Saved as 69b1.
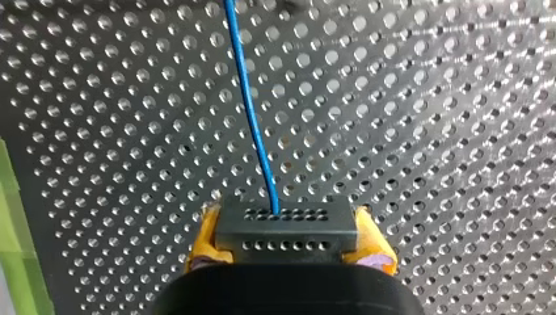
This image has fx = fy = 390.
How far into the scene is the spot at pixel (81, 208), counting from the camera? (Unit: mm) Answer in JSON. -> {"estimate_mm": 343}
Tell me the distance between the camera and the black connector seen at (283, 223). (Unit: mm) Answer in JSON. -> {"estimate_mm": 116}
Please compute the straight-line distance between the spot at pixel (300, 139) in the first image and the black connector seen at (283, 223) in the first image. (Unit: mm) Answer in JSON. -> {"estimate_mm": 189}
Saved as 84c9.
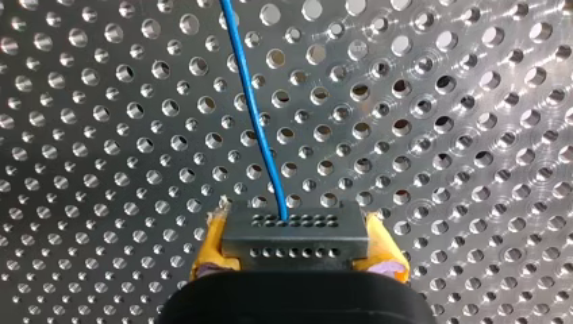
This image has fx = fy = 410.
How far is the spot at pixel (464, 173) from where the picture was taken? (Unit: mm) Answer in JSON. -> {"estimate_mm": 215}
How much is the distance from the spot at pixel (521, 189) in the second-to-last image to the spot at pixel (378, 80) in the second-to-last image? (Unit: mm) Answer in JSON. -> {"estimate_mm": 137}
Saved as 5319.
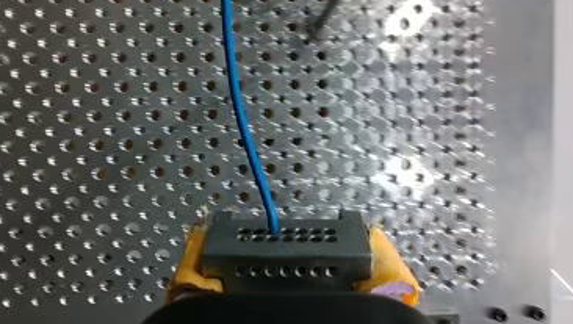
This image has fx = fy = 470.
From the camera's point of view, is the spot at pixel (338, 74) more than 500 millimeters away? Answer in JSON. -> {"estimate": false}
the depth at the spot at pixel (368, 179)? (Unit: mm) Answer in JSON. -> {"estimate_mm": 346}
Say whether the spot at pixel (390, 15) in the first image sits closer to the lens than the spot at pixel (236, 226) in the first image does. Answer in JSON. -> {"estimate": false}
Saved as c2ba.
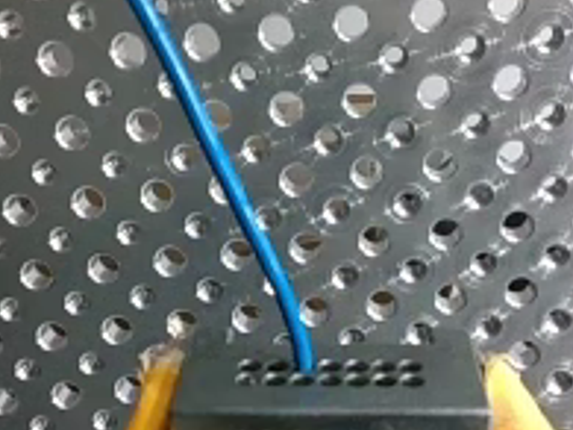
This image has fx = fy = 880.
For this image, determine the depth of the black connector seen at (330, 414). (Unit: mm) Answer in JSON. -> {"estimate_mm": 112}
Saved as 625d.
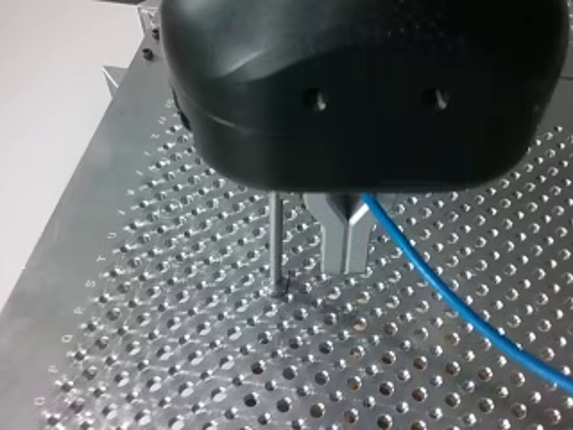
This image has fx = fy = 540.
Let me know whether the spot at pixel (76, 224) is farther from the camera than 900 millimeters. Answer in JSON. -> {"estimate": false}
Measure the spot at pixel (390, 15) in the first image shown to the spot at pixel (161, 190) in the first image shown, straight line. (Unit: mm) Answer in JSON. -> {"estimate_mm": 220}
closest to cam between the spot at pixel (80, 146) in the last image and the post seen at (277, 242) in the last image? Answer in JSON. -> {"estimate": "post seen at (277, 242) in the last image"}
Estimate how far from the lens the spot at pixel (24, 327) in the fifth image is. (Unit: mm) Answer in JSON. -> {"estimate_mm": 354}
